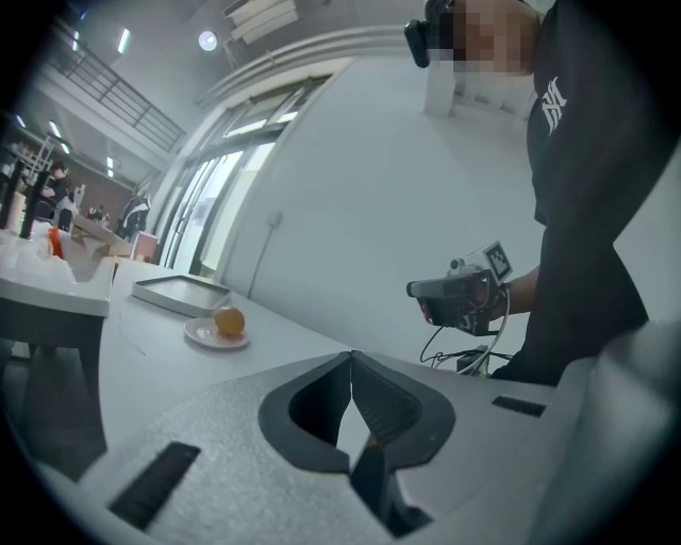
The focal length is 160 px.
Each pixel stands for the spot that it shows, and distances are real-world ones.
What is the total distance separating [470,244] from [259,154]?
2.585 m

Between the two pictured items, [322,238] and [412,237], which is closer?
[412,237]

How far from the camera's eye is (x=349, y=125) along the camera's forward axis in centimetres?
102.1

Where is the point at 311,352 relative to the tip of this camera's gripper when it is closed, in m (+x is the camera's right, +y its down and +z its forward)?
(-0.093, 0.173, 0.301)

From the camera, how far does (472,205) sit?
683 millimetres

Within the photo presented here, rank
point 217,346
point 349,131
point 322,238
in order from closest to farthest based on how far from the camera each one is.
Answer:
1. point 217,346
2. point 322,238
3. point 349,131

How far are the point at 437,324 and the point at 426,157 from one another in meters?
1.031

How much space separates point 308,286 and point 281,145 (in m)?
1.303

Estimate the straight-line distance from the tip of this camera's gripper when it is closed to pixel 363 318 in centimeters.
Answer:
64.2

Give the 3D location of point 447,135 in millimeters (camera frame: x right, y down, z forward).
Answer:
(735, -946, 796)

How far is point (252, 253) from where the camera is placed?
981 mm

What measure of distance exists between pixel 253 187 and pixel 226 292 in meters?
0.900

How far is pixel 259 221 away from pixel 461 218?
4.069 ft

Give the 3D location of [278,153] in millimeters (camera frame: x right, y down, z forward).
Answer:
(-551, -1016, 1152)

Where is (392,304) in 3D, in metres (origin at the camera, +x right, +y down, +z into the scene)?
(0.228, 0.155, 0.703)

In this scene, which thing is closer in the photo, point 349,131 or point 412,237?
point 412,237

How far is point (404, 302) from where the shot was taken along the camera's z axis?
0.689 m

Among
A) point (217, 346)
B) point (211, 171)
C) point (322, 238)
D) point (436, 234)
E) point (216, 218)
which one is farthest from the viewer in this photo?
point (211, 171)

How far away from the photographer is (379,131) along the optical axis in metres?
0.934

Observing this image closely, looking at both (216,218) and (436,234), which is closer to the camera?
(436,234)

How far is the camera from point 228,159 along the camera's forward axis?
2013mm

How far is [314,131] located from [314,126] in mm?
98

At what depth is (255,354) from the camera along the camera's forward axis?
0.984ft

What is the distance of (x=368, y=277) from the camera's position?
2.484 ft

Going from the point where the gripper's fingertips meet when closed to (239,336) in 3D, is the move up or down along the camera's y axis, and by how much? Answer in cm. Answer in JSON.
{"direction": "down", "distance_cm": 10.5}

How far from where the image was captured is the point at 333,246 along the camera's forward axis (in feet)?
2.747

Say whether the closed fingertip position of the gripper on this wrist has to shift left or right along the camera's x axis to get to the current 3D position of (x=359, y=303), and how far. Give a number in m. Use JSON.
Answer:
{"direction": "right", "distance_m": 0.072}
